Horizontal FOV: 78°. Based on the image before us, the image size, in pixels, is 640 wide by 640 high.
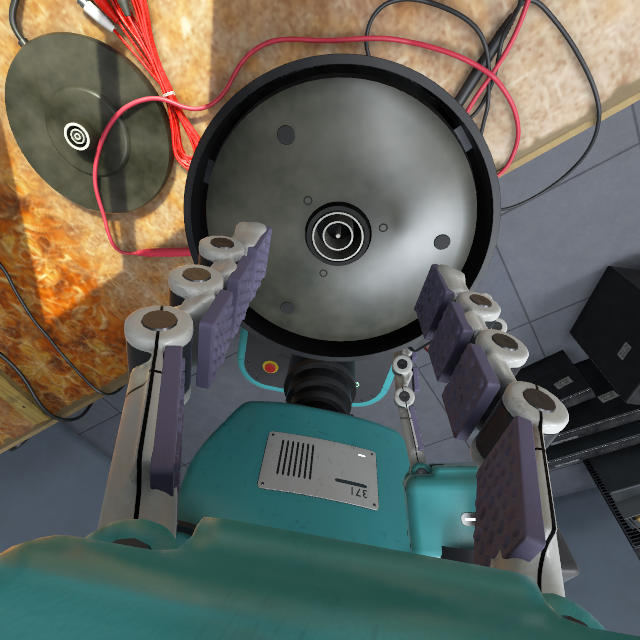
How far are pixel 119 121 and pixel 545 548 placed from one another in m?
0.407

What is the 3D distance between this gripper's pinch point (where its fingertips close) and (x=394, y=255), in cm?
6.2

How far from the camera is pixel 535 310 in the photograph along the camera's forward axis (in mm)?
1279

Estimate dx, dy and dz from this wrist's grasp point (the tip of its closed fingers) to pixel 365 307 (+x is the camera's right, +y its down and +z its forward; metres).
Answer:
(0.015, 0.005, 0.069)

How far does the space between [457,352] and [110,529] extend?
0.336 feet

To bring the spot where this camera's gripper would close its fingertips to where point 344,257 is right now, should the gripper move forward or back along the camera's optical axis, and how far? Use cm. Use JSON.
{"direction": "forward", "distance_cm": 5.2}

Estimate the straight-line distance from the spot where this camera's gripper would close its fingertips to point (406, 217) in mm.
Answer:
63

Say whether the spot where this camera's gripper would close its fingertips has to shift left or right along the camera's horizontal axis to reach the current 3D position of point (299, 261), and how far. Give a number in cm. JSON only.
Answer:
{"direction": "left", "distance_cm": 2.0}

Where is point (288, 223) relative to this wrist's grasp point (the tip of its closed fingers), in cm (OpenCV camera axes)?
(-2.5, -3.6, 4.6)

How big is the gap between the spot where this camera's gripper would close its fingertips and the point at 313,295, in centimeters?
6.9

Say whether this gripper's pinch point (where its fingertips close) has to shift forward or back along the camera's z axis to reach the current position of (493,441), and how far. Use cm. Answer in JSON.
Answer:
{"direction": "back", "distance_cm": 4.9}

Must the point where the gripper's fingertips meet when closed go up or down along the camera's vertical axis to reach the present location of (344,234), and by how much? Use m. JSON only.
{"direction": "up", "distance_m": 0.033}

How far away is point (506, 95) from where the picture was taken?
314mm

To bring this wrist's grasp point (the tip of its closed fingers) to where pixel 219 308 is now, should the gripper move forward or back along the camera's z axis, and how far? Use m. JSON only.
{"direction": "back", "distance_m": 0.047}

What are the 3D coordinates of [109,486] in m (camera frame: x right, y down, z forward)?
(-0.035, 0.028, 0.066)

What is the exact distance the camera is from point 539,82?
12.59 inches

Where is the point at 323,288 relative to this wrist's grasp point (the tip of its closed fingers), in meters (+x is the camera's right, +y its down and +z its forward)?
(-0.008, -0.005, 0.065)

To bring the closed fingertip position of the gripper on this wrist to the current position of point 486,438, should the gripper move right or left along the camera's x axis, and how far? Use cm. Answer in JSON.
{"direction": "right", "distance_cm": 3.4}

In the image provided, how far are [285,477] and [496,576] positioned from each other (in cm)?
55.9

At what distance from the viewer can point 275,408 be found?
67.8 centimetres
